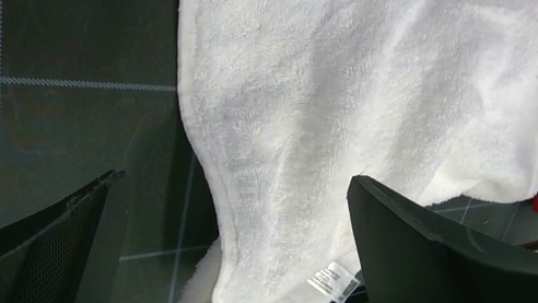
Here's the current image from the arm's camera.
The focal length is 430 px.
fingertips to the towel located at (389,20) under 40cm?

Yep.

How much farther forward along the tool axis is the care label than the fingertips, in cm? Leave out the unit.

4.2

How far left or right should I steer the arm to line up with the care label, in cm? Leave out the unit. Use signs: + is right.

+7.1

